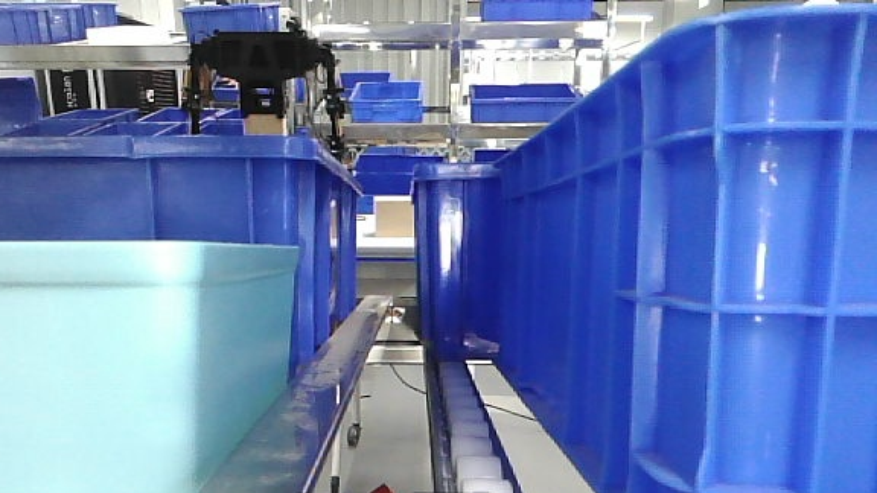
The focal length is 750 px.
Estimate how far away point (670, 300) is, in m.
0.245
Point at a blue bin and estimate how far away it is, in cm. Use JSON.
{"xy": [456, 197], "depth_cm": 67.2}
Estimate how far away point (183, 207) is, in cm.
51.7
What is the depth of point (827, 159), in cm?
21.6
